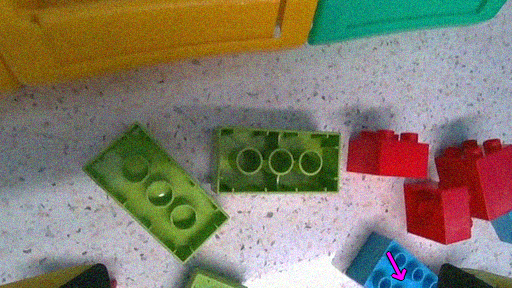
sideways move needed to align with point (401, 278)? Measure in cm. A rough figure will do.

7 to the right

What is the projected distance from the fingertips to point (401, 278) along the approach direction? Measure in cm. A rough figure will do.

8

